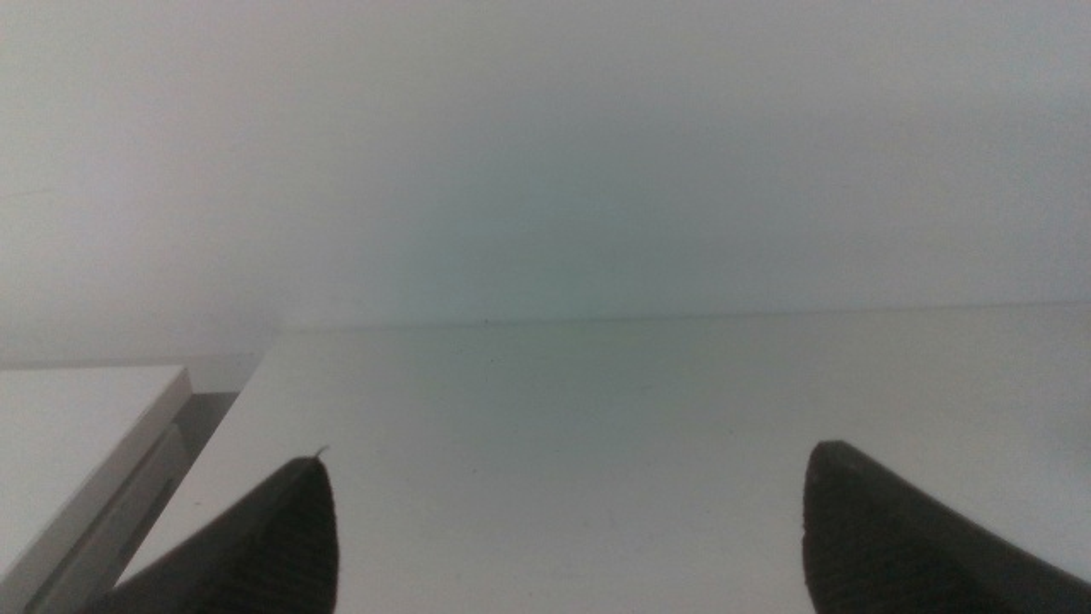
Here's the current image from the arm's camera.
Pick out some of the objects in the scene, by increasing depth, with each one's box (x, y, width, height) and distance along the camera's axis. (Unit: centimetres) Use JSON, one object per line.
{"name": "white cabinet", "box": [126, 305, 965, 309], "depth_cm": 46.5}
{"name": "white cabinet", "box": [0, 367, 191, 245], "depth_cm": 49.1}

